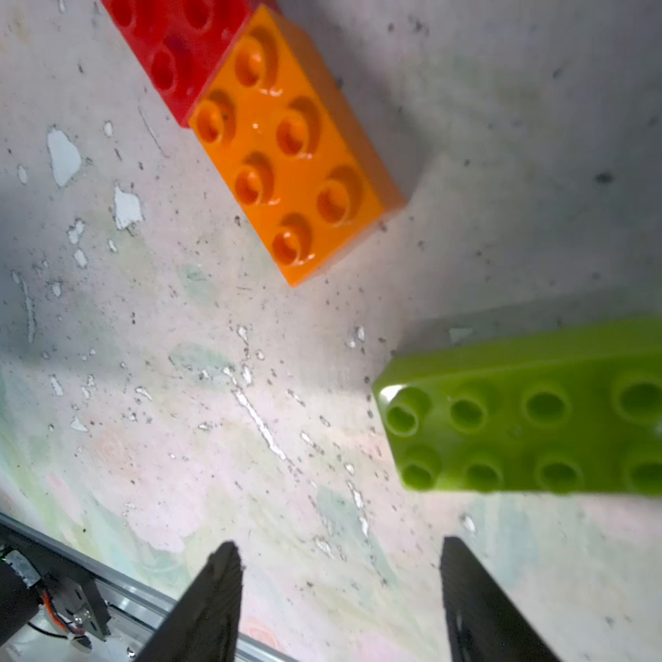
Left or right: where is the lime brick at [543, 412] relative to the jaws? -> right
